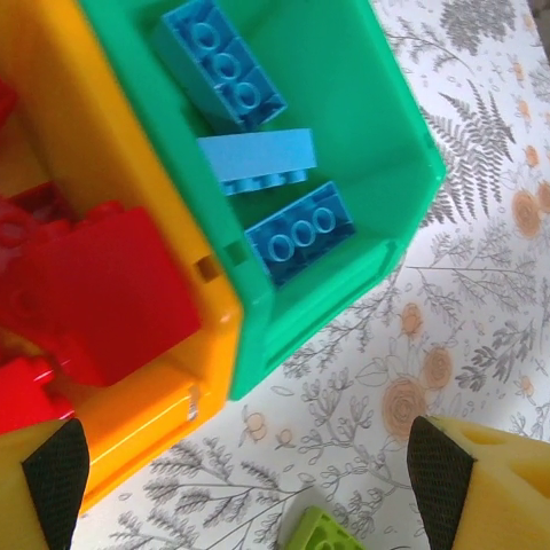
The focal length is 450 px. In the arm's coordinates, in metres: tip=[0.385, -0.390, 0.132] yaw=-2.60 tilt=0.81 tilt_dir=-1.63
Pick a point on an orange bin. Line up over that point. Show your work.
Orange bin: at (155, 401)
Where the gripper would land: (145, 410)
Offset right in the image ≈ 0.004 m
Offset up in the image ≈ 0.002 m
Image right, in the arm's axes = (cos(yaw), sin(yaw)) = (cos(-2.60), sin(-2.60)) = (-0.857, -0.516)
Image up, in the arm's axes = (-sin(yaw), cos(yaw)) = (0.516, -0.857)
Move = offset right × image right + offset up × image up = 0.004 × (-0.857, -0.516) + 0.002 × (0.516, -0.857) = (-0.002, -0.004) m
Goal = tip + move = (0.385, -0.390) + (-0.002, -0.004) = (0.383, -0.394) m
Distance to move = √((-0.002)² + (-0.004)²) = 0.004 m
Lined up before the move (within 0.02 m)? 0.004 < 0.02, so yes
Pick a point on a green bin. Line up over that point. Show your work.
Green bin: at (309, 328)
Where the gripper would land: (145, 410)
Offset right in the image ≈ 0.079 m
Offset up in the image ≈ 0.030 m
Image right, in the arm's axes = (cos(yaw), sin(yaw)) = (cos(-2.60), sin(-2.60)) = (-0.857, -0.516)
Image up, in the arm's axes = (-sin(yaw), cos(yaw)) = (0.516, -0.857)
Move = offset right × image right + offset up × image up = 0.079 × (-0.857, -0.516) + 0.030 × (0.516, -0.857) = (-0.052, -0.066) m
Goal = tip + move = (0.385, -0.390) + (-0.052, -0.066) = (0.333, -0.456) m
Distance to move = √((-0.052)² + (-0.066)²) = 0.084 m
Lined up before the move (within 0.02 m)? 0.084 ≥ 0.02, so no
